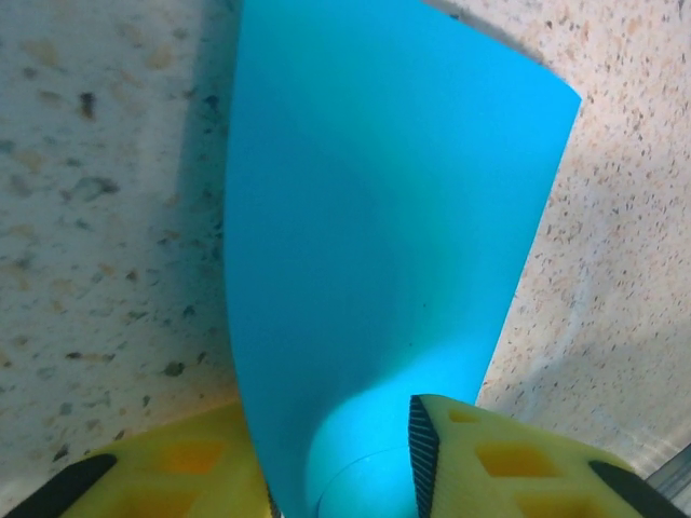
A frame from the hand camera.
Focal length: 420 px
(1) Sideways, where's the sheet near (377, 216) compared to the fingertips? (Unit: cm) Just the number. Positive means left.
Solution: -0.6
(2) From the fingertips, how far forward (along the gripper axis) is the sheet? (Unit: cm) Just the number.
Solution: 2.2
